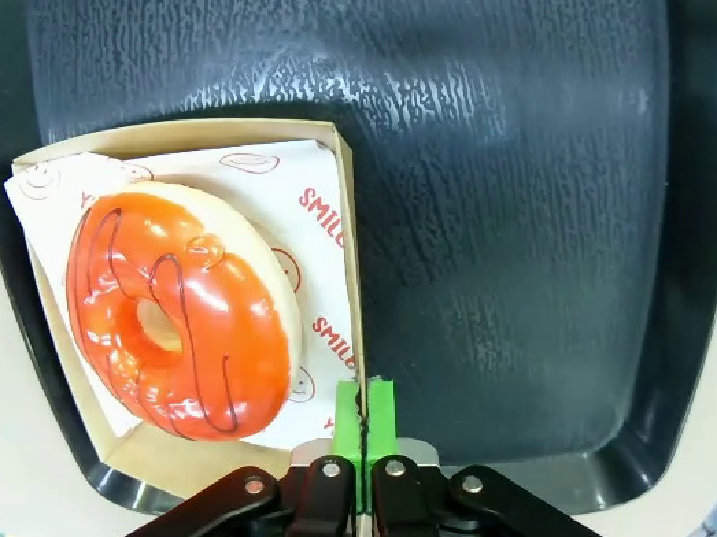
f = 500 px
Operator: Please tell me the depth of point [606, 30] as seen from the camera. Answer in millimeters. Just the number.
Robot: 148
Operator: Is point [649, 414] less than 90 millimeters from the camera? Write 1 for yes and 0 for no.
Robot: 0
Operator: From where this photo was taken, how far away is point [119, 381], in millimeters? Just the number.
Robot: 153
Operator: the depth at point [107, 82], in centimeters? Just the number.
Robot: 16.4
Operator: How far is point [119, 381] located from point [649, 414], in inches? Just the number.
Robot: 8.8
